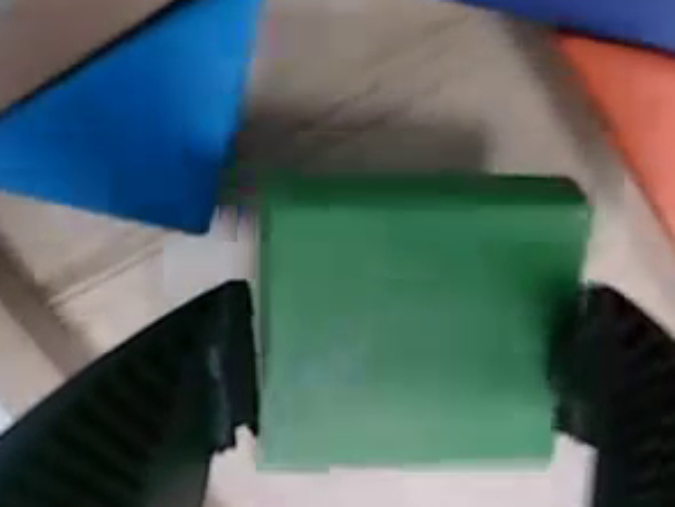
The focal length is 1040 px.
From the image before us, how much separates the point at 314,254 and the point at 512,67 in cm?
3.0

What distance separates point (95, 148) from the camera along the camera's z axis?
112mm

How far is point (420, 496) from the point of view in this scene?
0.148 metres

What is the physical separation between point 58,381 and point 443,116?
0.189ft

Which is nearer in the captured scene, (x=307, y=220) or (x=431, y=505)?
(x=307, y=220)

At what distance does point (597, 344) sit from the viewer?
111 millimetres

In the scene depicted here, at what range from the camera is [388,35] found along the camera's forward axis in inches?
4.40

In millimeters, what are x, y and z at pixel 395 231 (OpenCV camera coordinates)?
(6, -2, 110)

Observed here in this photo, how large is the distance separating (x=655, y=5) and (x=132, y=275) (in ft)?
0.224

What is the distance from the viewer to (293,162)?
121mm

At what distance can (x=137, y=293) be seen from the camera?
0.130 metres

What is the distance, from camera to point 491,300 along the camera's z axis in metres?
0.115

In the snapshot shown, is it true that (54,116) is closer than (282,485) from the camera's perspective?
Yes

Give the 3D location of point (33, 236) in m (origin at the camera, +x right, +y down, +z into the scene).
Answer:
(-0.037, -0.002, 0.126)

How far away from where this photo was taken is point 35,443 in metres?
0.099

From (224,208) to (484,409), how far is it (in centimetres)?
3.8
